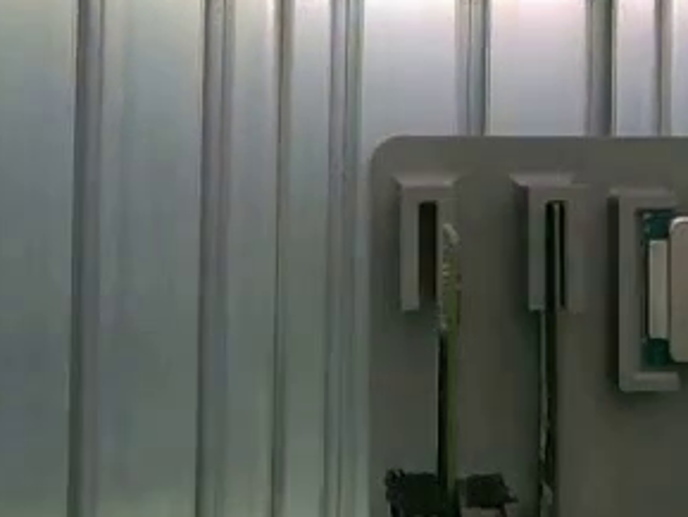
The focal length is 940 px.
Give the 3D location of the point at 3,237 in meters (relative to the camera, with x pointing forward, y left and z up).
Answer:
(0.298, 0.105, 0.007)

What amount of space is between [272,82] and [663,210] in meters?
0.125

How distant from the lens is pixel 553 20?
0.932 ft

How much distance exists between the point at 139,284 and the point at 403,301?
86mm

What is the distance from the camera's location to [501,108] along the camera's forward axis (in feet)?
0.938

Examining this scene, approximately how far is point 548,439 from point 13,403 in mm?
164

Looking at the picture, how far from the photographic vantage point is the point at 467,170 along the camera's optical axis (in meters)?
0.281

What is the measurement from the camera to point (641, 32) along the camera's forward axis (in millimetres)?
284

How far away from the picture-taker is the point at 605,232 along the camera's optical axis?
279 millimetres

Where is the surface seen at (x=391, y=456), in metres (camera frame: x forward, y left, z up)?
(0.288, -0.015, -0.059)

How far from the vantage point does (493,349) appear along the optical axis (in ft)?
0.929

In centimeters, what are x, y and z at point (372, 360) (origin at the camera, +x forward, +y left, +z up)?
(28.6, -0.9, -3.0)

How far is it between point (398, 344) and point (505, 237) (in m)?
0.045

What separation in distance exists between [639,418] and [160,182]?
0.163 m

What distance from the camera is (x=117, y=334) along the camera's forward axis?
300 millimetres

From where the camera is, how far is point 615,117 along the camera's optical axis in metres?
0.285

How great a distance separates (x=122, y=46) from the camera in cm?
29.2

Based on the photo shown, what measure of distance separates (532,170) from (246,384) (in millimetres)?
110
